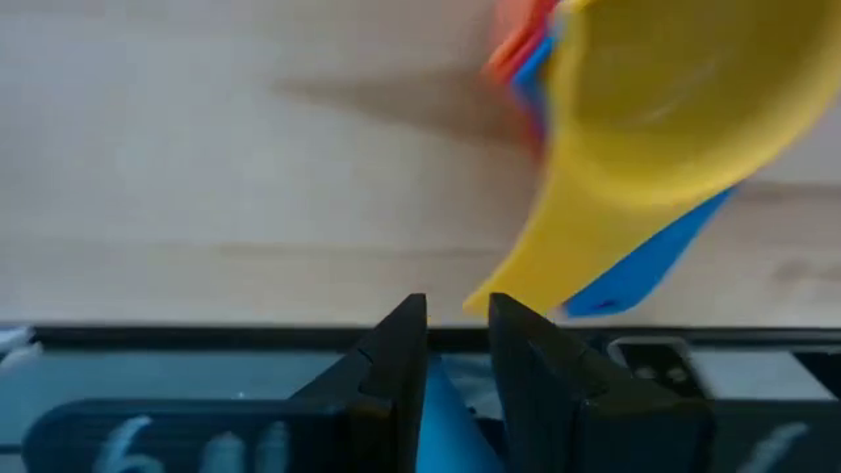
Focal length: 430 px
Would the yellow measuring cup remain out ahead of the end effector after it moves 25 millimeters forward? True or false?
true
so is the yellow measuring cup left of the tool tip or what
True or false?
false
